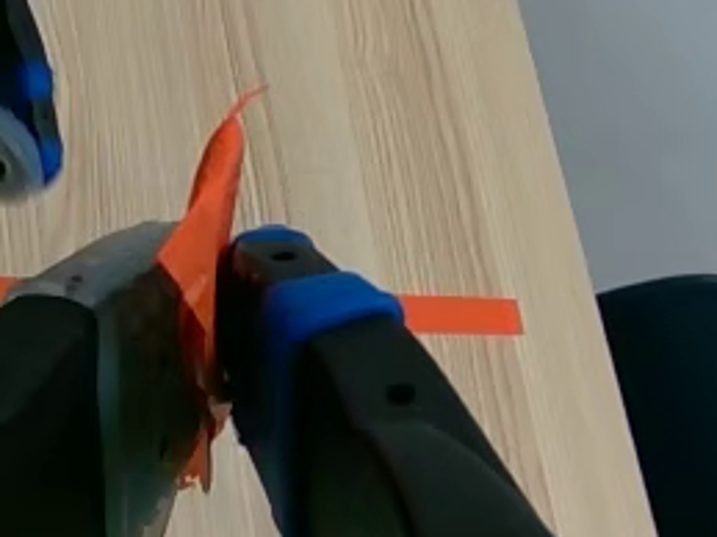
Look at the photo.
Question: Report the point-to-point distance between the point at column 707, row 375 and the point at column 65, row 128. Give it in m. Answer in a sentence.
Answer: They're about 0.376m apart.

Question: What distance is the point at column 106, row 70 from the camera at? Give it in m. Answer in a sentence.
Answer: The camera is 0.487m from the point at column 106, row 70.

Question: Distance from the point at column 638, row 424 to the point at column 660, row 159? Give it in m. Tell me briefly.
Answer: 0.628m

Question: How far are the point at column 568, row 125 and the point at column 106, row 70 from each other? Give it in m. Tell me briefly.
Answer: Straight line: 0.800m.

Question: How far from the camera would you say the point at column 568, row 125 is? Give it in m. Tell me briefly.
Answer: 1.206m.

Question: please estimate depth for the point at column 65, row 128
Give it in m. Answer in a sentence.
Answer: It's 0.465m away.

